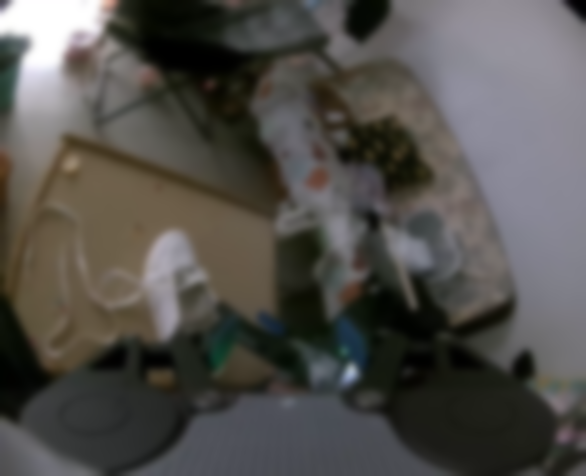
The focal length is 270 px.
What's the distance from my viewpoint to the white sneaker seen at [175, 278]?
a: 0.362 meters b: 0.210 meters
a
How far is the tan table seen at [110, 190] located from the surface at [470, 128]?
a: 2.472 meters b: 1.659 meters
b
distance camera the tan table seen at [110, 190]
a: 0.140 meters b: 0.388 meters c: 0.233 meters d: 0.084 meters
b
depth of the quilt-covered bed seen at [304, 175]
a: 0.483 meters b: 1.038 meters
b
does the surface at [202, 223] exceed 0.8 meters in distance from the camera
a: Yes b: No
b
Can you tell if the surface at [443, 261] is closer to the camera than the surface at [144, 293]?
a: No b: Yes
a
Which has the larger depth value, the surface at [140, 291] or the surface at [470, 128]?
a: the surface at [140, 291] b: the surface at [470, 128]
b
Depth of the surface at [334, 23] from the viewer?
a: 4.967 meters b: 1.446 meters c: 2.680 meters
b
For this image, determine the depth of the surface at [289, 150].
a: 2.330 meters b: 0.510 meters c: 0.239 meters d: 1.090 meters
d
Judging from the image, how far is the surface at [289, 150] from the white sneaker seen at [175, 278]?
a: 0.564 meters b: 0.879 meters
b
